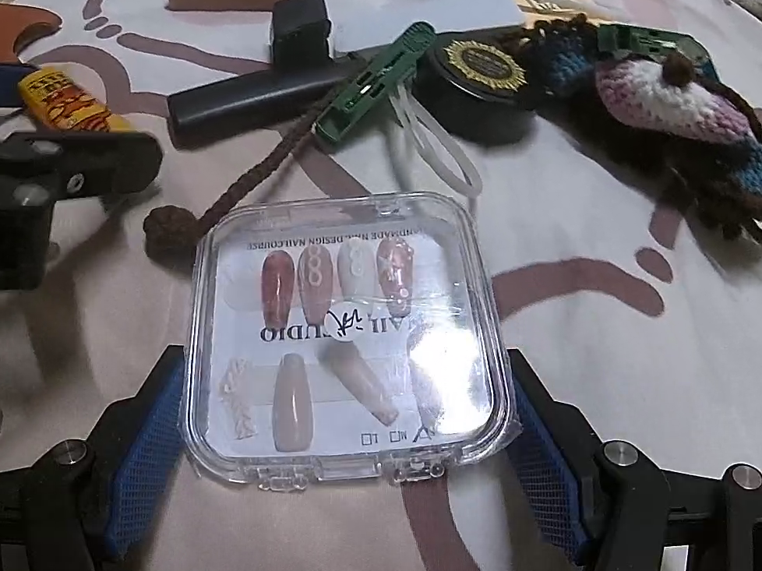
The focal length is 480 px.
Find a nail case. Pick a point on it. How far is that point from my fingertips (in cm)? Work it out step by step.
Where the fingertips would meet: pixel (350, 366), depth ≈ 12.9 cm
Nail case: pixel (347, 351), depth ≈ 10.6 cm
Forward = object depth − fingertip depth = 10.6 − 12.9 = -2.3 cm
Right of the fingertips ≈ -0.1 cm
Down from the fingertips ≈ -1.0 cm
Total distance = √(forward² + right² + down²) = √((-2.3)² + (-0.1)² + (-1.0)²) = 2.5 cm
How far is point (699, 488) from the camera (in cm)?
6.1
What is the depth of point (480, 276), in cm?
11.7
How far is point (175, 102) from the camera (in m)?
0.159
